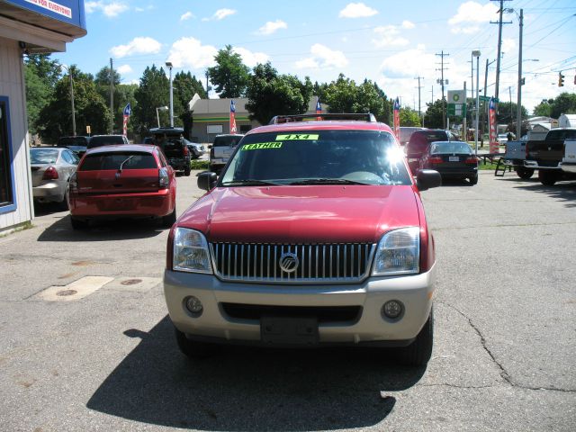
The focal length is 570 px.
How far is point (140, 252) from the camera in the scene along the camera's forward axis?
29.0 ft

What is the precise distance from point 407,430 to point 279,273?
121cm

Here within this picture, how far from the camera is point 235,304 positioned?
370 cm

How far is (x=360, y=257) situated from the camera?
3584 mm

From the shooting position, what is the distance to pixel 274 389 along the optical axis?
3906mm

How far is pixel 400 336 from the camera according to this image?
11.9 feet

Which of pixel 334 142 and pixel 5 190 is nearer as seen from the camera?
pixel 334 142

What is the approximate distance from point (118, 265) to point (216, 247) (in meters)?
4.70

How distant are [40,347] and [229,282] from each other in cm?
214

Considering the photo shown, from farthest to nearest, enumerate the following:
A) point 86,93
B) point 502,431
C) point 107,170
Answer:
point 86,93 > point 107,170 > point 502,431

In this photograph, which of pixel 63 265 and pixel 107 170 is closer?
pixel 63 265

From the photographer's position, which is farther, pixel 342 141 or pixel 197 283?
pixel 342 141

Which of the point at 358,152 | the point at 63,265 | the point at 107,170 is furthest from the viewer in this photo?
the point at 107,170

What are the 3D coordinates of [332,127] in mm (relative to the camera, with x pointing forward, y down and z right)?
(5566, -872, 438)

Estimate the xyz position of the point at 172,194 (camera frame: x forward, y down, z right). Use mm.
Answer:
(10703, -400, -2186)

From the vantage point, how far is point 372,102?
256ft

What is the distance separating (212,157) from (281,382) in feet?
77.1

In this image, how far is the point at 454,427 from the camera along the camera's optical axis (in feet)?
10.9

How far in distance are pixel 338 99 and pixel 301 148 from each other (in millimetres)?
73862

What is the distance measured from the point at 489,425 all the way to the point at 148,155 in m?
8.56

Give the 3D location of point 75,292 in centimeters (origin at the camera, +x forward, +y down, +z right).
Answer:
(653, 89, -245)

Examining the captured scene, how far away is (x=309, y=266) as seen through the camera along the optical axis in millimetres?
3586

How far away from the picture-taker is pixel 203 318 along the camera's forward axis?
3.72 meters
